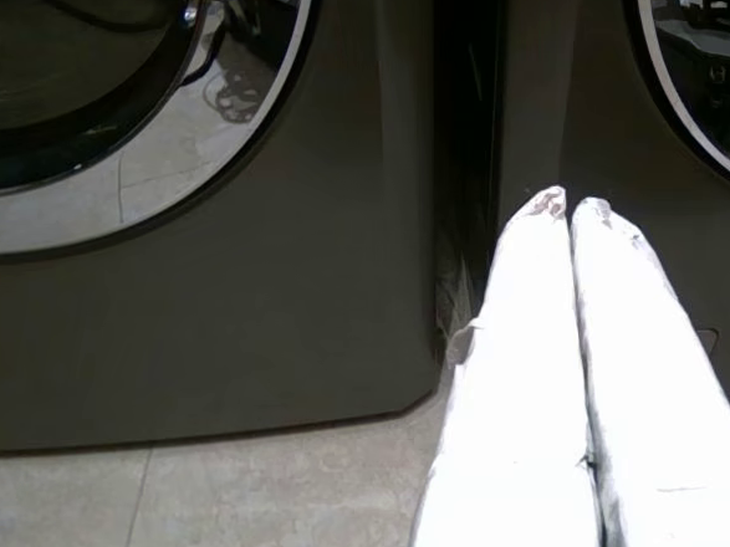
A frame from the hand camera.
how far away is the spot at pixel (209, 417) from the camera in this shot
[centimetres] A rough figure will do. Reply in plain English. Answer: From the lens, the spot at pixel (209, 417) is about 87 cm away.
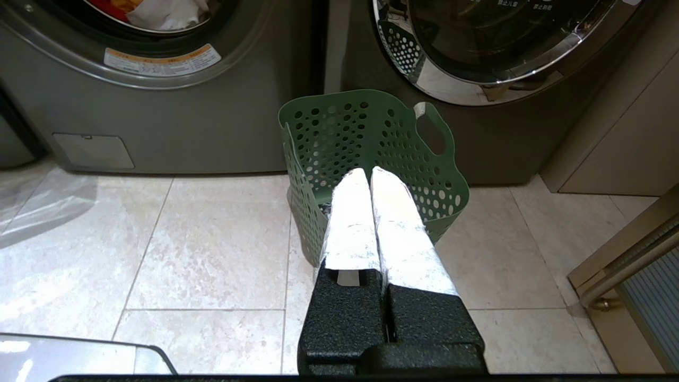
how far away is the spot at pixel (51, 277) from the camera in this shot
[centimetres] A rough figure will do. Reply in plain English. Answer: From the lens, the spot at pixel (51, 277) is about 74 cm away.
